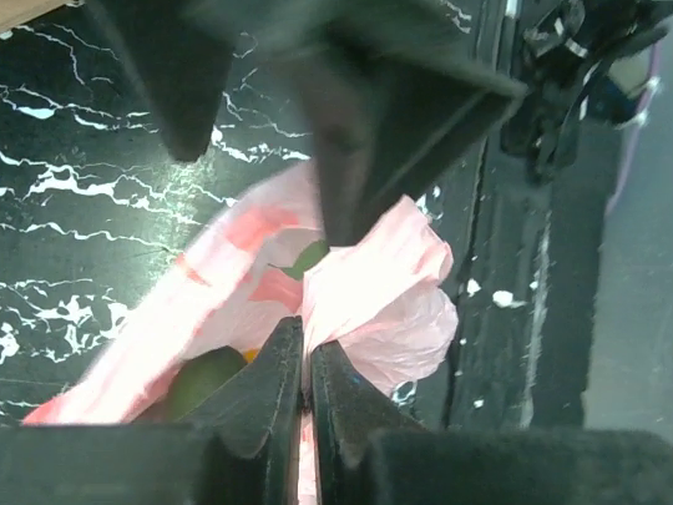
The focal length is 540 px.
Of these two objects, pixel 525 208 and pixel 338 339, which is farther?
pixel 525 208

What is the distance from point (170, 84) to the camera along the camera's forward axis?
0.657 ft

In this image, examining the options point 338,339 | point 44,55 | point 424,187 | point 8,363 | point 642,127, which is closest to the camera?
point 338,339

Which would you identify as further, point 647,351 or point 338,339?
point 647,351

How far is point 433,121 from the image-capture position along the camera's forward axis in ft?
0.48

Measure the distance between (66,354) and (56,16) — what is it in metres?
0.27

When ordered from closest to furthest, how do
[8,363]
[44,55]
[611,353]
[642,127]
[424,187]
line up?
[424,187] < [8,363] < [44,55] < [611,353] < [642,127]

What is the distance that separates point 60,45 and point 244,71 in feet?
0.49

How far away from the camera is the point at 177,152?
0.22 metres

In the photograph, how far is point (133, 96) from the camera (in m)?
0.43

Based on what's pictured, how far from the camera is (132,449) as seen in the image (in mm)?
32

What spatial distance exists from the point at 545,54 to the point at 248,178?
0.897 feet

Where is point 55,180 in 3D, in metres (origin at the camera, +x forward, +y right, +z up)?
(0.411, -0.219, 0.056)

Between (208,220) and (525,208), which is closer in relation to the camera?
(208,220)

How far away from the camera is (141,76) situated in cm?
18.9

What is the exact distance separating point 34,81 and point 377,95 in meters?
0.40

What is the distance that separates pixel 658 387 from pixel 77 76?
0.56 meters

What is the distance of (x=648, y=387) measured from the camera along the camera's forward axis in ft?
1.57

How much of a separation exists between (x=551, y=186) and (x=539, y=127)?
2.09 inches

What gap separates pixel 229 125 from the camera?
44.4 cm

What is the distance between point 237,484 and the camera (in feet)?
0.14

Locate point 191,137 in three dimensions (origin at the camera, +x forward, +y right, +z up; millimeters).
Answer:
(223, -60, 48)

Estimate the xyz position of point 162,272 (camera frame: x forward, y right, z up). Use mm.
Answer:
(416, -136, -16)
